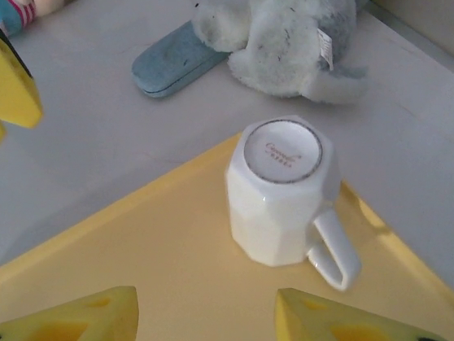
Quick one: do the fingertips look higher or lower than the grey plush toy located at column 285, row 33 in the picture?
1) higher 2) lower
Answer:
2
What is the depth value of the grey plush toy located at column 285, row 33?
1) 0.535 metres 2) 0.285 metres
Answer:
2
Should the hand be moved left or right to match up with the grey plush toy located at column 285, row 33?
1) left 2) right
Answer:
2
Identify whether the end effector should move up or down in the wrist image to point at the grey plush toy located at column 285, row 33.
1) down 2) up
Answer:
2
